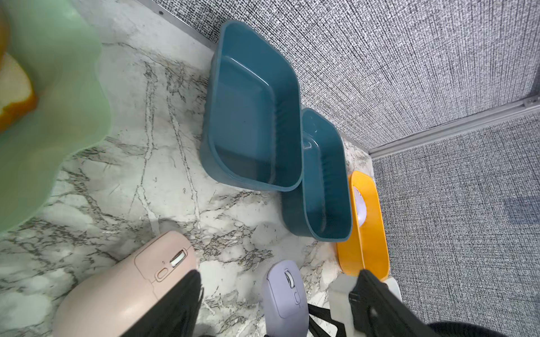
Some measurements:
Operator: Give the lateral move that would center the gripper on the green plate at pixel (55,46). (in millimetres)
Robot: left 182 mm
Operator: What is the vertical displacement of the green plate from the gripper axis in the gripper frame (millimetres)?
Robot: up 104 mm
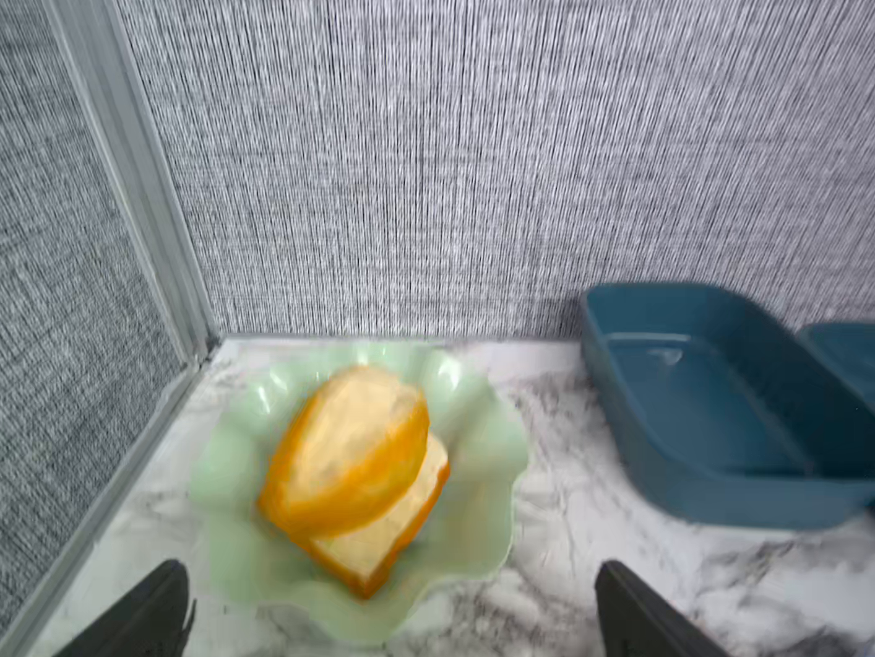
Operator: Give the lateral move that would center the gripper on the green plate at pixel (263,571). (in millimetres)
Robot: left 64 mm
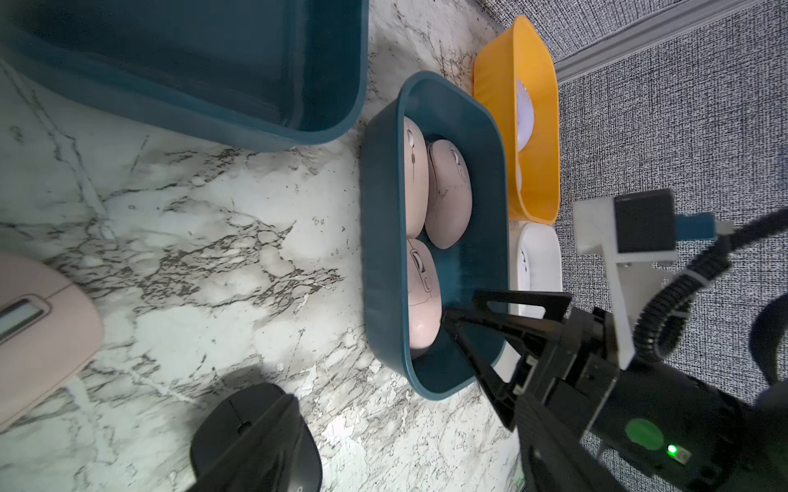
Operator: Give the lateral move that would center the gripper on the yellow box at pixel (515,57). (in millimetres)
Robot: right 129 mm
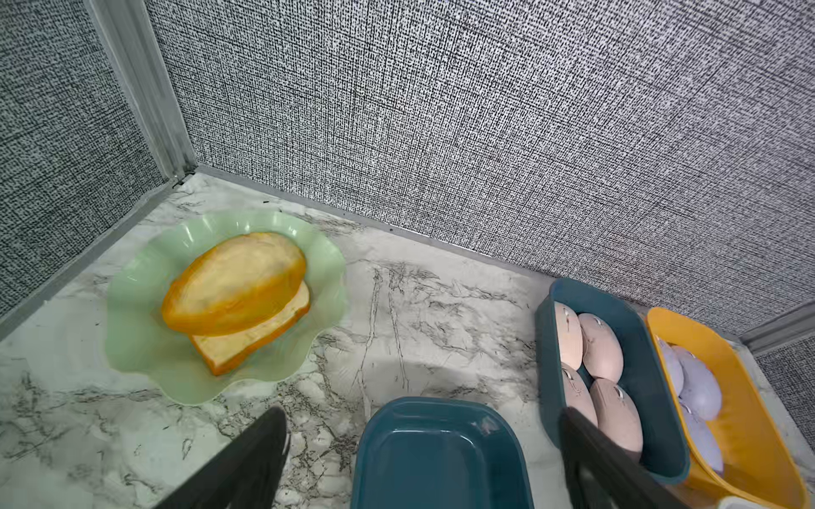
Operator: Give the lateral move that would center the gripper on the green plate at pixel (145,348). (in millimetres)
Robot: left 254 mm
